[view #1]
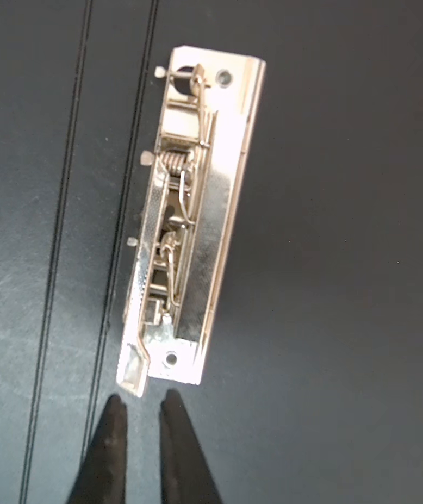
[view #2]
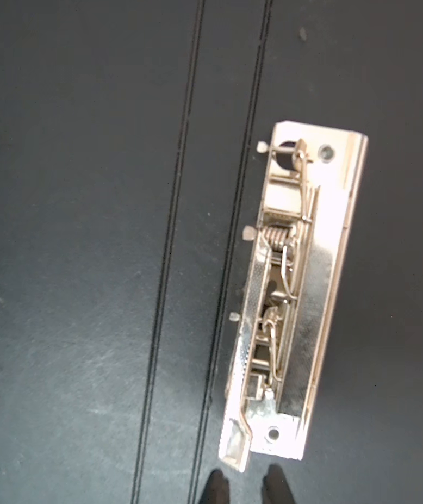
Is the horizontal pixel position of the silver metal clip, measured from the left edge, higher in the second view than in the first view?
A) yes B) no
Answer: A) yes
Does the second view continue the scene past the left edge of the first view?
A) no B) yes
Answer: B) yes
